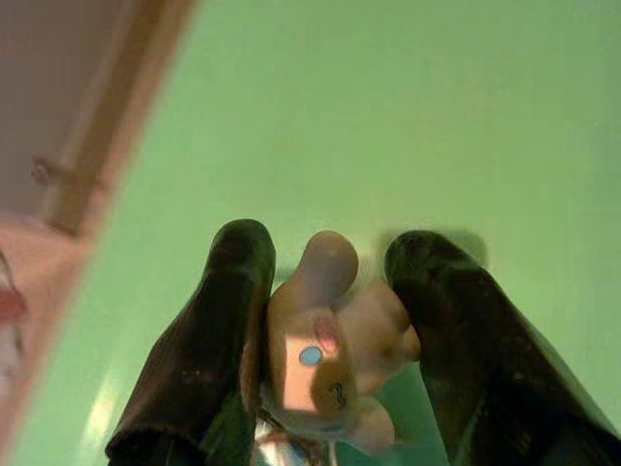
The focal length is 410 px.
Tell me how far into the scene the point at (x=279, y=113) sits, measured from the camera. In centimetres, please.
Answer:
About 20.3 centimetres.
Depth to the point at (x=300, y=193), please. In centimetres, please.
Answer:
About 18.7 centimetres.
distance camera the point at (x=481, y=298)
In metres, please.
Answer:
About 0.070 metres.
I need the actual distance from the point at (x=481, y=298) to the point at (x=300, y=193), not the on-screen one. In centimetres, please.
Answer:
About 12.5 centimetres.
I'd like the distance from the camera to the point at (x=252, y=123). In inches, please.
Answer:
About 8.0 inches.
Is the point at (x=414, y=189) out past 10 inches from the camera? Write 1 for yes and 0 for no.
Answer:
0
